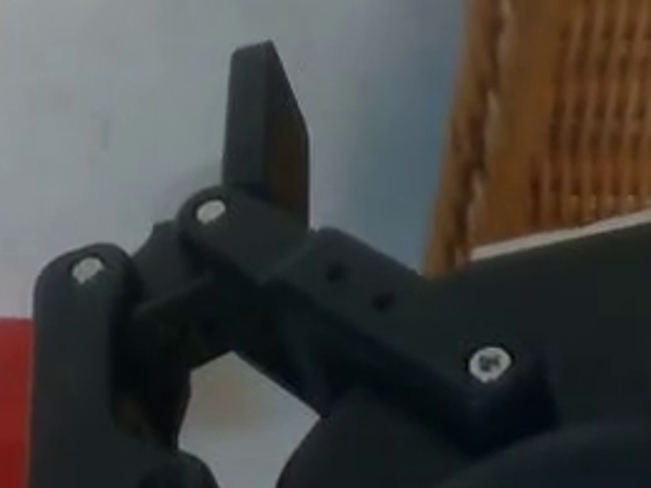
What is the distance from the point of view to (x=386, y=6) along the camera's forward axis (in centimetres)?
40.3

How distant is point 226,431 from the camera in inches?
20.32

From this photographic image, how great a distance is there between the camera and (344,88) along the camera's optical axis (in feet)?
1.38

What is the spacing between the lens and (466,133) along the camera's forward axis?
351 millimetres

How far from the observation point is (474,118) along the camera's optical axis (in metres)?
0.35

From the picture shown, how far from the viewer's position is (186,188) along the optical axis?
1.464 feet

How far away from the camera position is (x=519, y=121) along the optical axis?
36.9cm

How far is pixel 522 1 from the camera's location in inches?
13.13

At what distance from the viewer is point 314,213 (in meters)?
0.45

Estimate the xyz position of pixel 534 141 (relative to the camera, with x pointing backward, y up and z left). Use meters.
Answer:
(-0.398, 0.027, -0.055)
